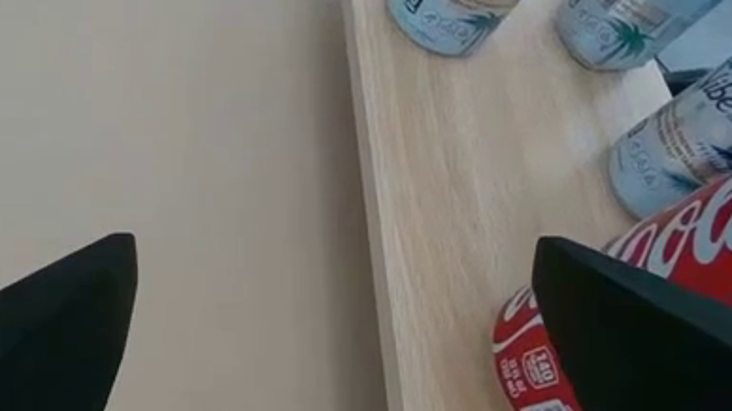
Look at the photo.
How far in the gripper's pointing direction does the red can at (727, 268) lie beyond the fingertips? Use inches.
Roughly 1.1 in ahead of the tips.
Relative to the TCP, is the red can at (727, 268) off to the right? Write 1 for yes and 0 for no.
1
